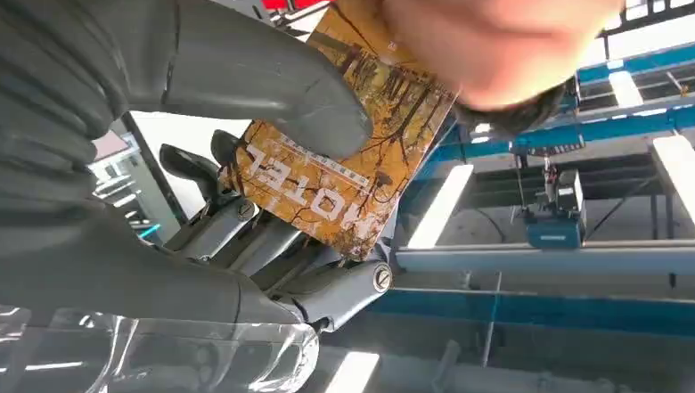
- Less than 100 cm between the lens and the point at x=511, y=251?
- Nope.
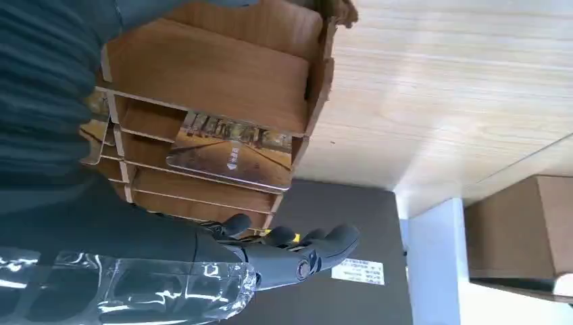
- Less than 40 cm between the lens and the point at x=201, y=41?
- Yep.
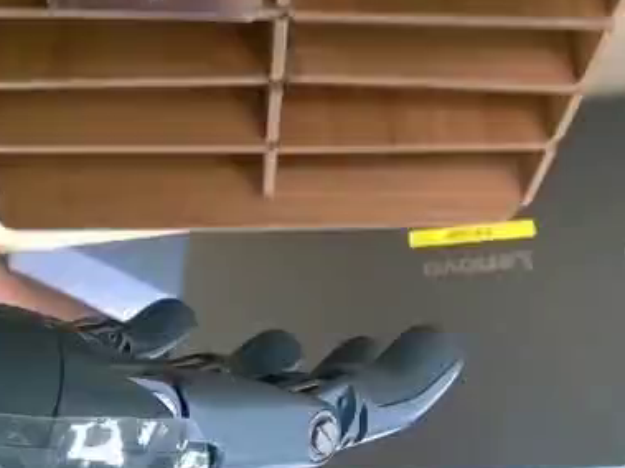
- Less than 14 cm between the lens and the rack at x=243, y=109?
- Nope.
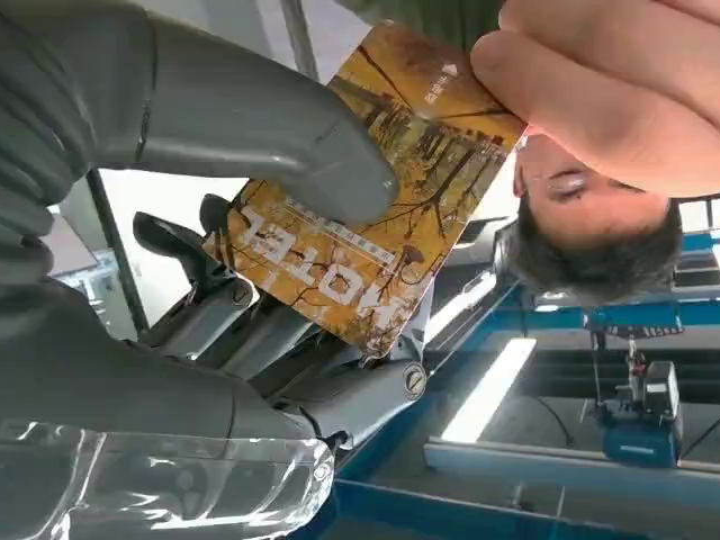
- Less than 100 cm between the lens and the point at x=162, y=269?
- Nope.
